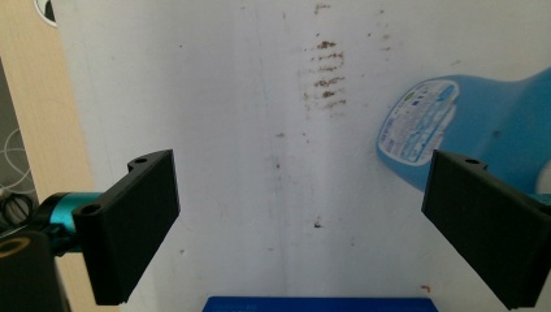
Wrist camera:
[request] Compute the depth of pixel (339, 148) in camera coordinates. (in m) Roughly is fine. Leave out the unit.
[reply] 0.28
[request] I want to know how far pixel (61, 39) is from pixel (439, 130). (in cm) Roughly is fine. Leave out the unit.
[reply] 35
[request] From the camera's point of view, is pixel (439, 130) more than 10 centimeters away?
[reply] Yep.
